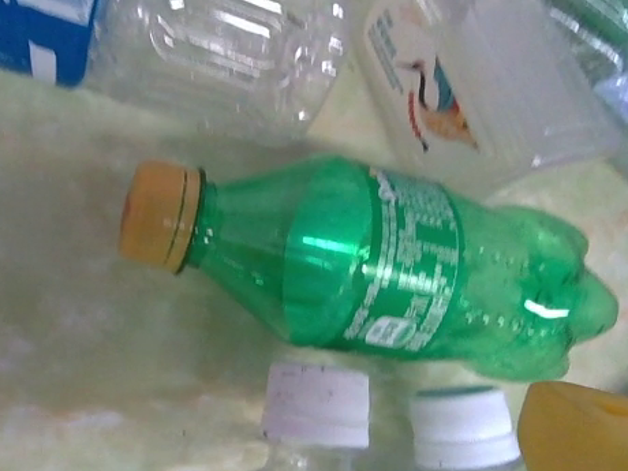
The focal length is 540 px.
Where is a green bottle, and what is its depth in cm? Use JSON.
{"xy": [359, 258], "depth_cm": 14.3}
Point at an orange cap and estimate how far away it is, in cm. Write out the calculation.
Pixel: (159, 215)
Edges: (147, 264), (172, 164)
Apparent span = √((172 − 147)² + (264 − 164)²) = 103 px
True span ≈ 2.8 cm
Distance = focal length × true span ÷ apparent span = 540 × 2.8 ÷ 103 = 14.7 cm
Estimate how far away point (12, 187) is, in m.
0.174
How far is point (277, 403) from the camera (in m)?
0.150
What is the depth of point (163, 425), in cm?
17.0
